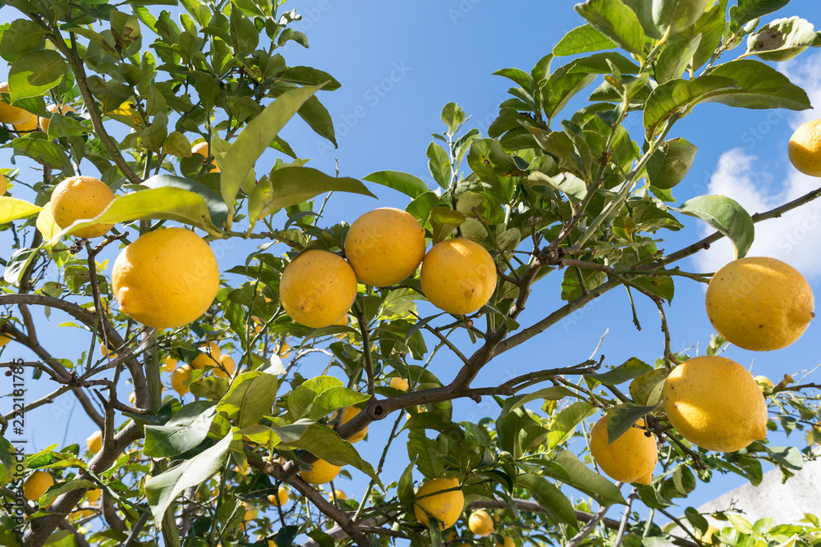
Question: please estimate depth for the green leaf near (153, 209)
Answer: Roughly 36.1 cm.

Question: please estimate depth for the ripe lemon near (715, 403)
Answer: Roughly 45.1 cm.

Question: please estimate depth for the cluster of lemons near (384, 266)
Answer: Roughly 51.4 cm.

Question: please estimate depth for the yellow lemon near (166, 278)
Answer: Roughly 41.9 cm.

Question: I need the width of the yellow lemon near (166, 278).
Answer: Somewhere near 7.1 cm.

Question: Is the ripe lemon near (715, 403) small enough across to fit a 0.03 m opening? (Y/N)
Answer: N.

